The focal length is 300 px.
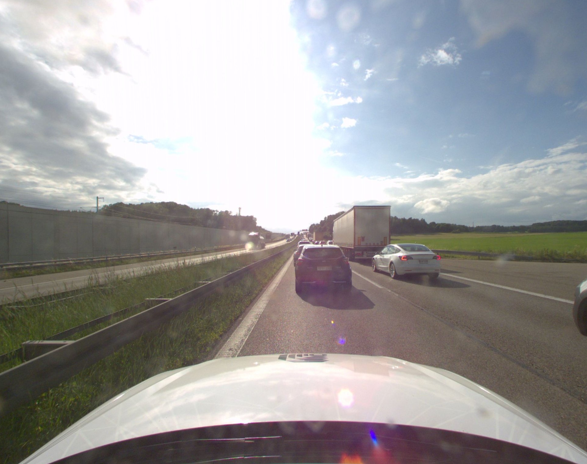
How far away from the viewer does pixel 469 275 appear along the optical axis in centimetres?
1265

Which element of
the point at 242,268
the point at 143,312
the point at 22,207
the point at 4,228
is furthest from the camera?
the point at 22,207

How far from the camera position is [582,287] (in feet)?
12.7

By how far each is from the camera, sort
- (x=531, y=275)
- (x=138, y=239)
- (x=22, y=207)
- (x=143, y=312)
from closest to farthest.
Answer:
(x=143, y=312) < (x=531, y=275) < (x=22, y=207) < (x=138, y=239)

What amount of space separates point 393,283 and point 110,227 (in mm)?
39448

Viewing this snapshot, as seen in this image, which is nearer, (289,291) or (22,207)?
(289,291)

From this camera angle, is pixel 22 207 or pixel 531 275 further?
pixel 22 207

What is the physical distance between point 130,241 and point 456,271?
42871mm

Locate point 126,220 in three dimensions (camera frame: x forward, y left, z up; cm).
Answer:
(4251, 2356, 152)

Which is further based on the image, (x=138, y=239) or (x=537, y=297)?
(x=138, y=239)

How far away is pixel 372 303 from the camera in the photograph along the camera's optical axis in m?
7.25

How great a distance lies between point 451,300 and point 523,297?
2059mm

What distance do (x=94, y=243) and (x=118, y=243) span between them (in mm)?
4722

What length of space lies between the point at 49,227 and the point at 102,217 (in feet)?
26.0

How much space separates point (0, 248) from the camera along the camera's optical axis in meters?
24.8

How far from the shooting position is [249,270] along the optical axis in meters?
10.8

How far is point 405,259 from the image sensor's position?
1139cm

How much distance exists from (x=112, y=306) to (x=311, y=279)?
18.3 ft

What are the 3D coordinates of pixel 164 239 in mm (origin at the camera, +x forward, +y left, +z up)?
(53860, 23046, -1359)

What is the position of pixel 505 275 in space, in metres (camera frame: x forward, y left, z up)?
(12.32, -8.98, -1.81)

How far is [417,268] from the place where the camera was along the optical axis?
36.7 ft

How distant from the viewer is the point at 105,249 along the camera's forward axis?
37.8 m

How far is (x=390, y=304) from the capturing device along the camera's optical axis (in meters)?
7.15
